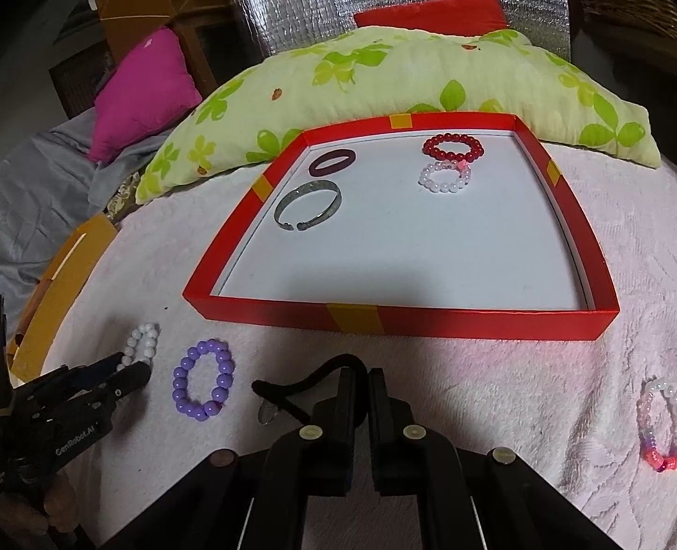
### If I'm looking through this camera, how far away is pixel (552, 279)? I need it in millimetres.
Around 142 millimetres

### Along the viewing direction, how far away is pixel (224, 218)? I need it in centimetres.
Around 30.7 centimetres

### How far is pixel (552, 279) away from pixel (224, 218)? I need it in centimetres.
Around 31.5 centimetres

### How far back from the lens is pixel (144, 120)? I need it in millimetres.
Around 571 millimetres

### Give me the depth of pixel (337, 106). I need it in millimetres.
Around 312 millimetres

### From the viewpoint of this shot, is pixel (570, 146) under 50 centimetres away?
Yep

